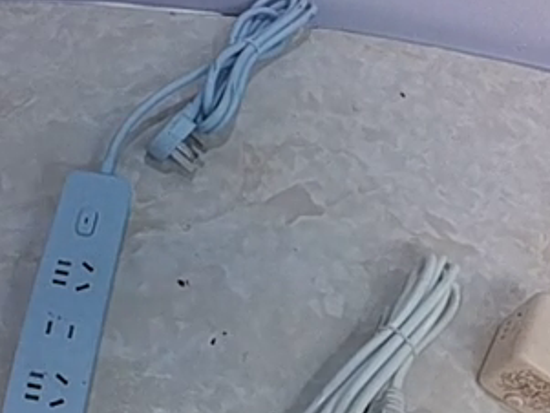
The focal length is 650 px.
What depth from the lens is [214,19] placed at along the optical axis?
542mm

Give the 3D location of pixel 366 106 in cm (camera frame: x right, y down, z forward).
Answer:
(7.5, -8.2, 52.5)

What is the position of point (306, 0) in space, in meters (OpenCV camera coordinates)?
(0.027, -0.173, 0.526)

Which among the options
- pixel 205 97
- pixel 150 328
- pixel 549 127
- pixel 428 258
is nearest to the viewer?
pixel 150 328

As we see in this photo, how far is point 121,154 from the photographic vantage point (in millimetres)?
448

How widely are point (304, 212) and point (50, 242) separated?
176 millimetres

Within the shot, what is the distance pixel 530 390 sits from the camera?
378mm

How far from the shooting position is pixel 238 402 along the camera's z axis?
0.370 meters

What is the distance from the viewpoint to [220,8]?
1.845ft

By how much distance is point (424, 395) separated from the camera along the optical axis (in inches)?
15.63

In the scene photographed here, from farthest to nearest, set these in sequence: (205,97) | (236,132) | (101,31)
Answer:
(101,31)
(236,132)
(205,97)

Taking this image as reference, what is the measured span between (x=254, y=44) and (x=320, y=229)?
0.502 ft

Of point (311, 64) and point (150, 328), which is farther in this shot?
point (311, 64)

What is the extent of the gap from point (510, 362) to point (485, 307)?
0.074 m

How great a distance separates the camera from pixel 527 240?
1.599 ft

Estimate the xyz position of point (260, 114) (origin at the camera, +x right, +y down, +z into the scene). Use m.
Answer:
(-0.011, -0.071, 0.494)

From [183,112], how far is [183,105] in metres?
0.034

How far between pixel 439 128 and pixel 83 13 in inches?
12.42

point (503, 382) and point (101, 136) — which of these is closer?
point (503, 382)

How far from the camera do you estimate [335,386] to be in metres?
0.366

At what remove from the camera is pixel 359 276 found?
43.4cm

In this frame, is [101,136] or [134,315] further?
[101,136]

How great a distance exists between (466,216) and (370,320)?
12.8 centimetres
